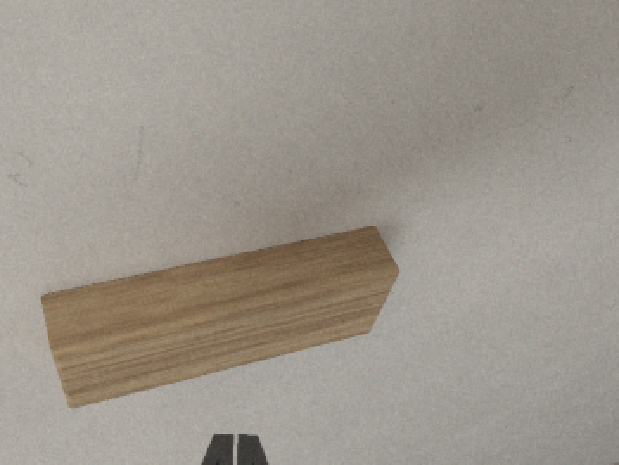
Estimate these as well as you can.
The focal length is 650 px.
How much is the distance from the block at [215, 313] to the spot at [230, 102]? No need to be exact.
6 centimetres
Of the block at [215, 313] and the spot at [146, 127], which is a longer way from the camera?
the block at [215, 313]
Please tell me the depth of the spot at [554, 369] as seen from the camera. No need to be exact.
42 centimetres
